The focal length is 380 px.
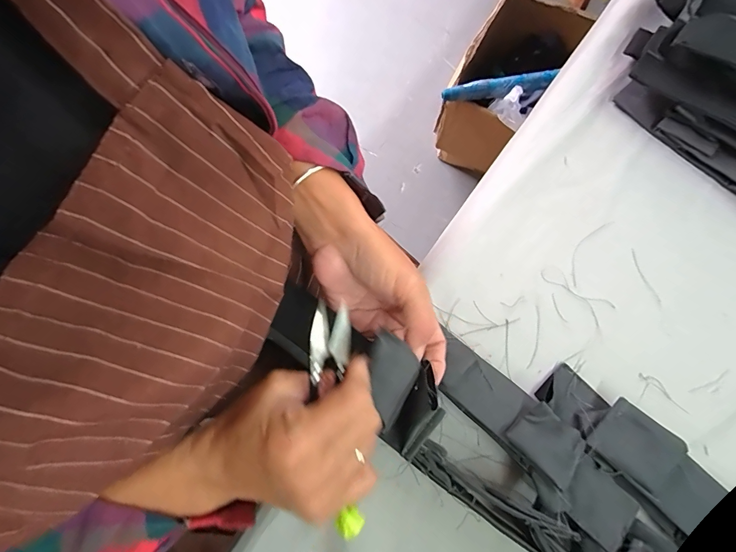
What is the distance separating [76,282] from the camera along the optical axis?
15.2cm

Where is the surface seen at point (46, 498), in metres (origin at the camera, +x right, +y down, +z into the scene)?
(-0.139, 0.096, 0.165)

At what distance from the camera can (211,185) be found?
7.00 inches

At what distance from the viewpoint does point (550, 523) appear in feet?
0.836

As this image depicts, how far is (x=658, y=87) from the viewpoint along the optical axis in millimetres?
362

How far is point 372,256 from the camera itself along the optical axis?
10.07 inches

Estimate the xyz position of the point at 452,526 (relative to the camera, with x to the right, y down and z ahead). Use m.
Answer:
(0.066, 0.195, 0.298)

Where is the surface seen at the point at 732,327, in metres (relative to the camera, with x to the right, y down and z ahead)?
(0.313, 0.044, 0.328)

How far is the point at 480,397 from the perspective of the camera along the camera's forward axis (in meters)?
0.299

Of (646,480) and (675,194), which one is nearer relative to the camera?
(646,480)

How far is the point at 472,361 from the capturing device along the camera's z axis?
316 mm

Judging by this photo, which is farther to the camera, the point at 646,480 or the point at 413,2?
the point at 413,2

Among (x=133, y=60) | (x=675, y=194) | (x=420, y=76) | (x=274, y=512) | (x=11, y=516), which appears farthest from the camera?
(x=420, y=76)

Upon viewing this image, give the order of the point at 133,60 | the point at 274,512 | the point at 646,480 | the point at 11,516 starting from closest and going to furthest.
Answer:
the point at 133,60 < the point at 11,516 < the point at 646,480 < the point at 274,512

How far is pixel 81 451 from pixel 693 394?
41.9 cm

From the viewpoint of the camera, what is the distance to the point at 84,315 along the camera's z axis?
0.152m

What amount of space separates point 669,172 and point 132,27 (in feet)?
1.458

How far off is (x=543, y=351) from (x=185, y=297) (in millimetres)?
285

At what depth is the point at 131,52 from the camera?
0.424 feet

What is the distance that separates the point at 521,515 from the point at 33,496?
272 mm

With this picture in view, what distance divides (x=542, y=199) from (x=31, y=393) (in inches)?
15.45

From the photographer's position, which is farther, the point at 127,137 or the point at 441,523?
the point at 441,523
